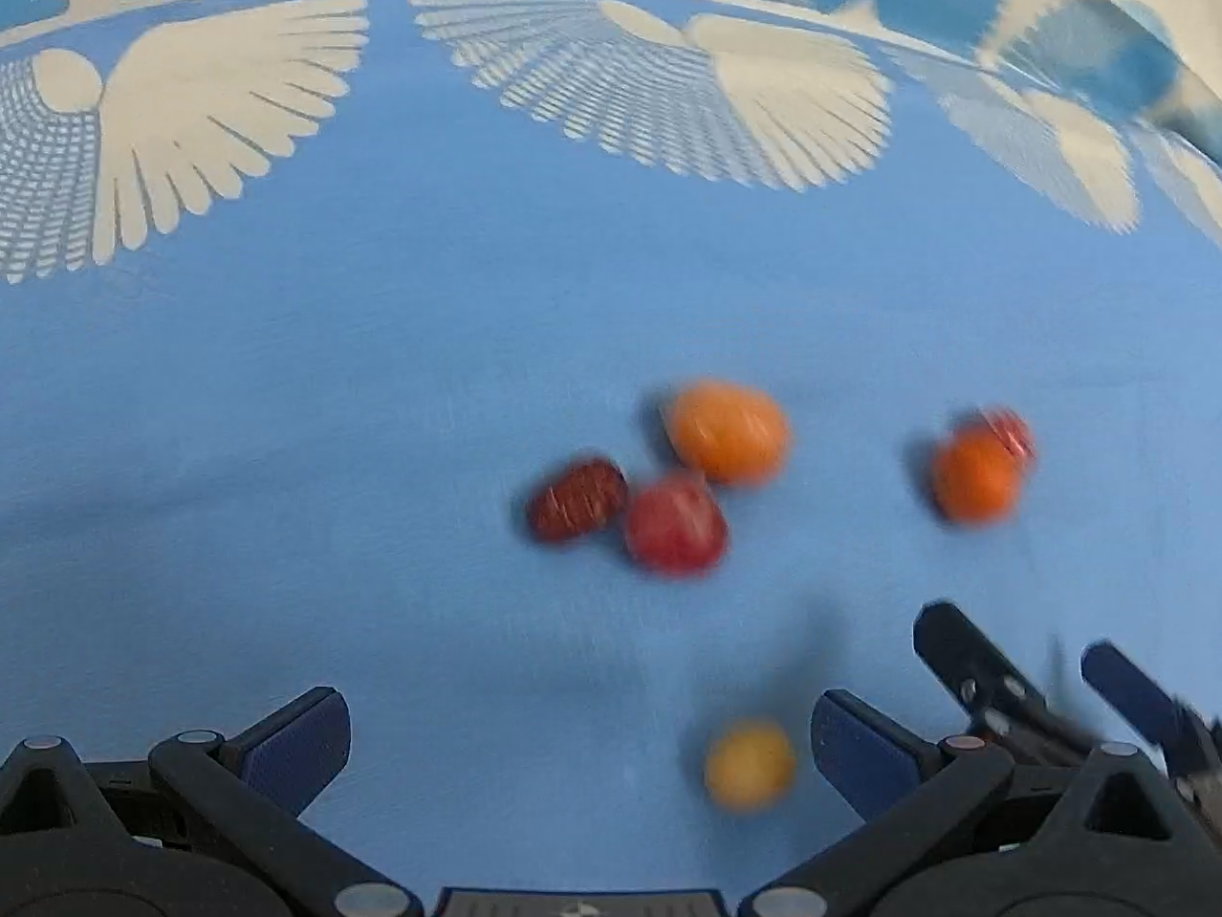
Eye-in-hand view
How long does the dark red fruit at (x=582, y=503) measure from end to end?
~0.033 meters.

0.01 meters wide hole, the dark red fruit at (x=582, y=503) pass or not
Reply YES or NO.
NO.

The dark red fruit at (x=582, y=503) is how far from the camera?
~0.212 meters.

